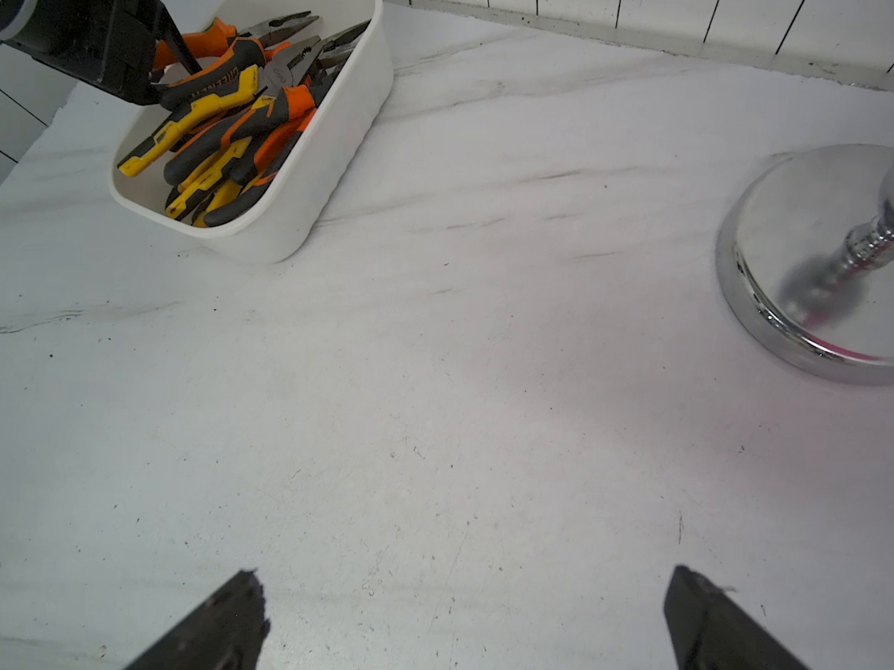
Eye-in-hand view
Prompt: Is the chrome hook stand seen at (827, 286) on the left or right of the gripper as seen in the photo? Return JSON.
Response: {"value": "right"}

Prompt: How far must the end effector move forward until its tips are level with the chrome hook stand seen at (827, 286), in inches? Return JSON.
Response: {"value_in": 7.2}

